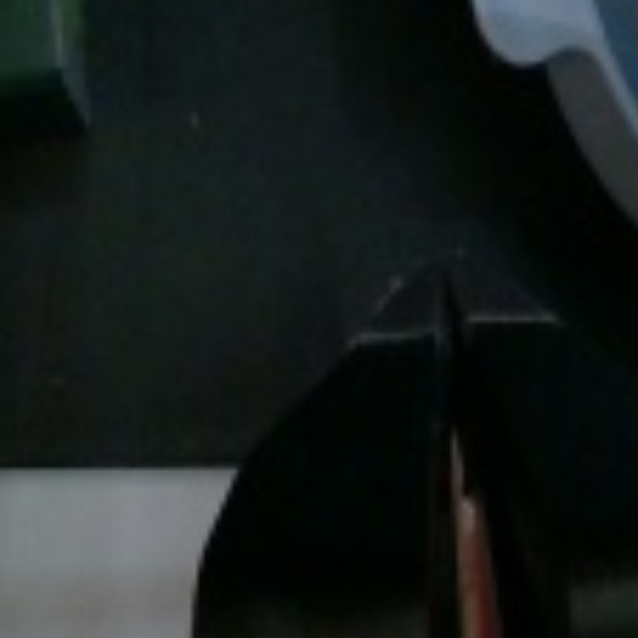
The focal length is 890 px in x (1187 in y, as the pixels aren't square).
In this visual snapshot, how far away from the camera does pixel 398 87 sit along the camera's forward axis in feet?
0.694

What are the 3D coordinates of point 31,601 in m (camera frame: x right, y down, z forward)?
(-0.054, 0.039, 0.176)

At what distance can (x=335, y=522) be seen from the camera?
79 mm

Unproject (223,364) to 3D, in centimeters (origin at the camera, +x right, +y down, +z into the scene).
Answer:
(-2.1, 0.7, 20.2)

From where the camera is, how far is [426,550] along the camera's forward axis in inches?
2.98

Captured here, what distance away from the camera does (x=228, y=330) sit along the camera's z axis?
20.3 centimetres

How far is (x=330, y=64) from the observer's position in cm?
20.9

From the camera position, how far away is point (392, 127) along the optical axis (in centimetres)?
21.1

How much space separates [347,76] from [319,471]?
135mm

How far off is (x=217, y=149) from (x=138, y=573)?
0.072 metres

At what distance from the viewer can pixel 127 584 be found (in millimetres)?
178

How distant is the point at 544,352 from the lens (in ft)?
0.343

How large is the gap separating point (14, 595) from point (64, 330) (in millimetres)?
44

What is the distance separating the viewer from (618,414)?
0.089 metres

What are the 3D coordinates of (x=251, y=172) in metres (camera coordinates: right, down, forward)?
(-0.015, -0.026, 0.206)

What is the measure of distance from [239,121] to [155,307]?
3.7 cm

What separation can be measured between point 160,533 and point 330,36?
0.093 metres
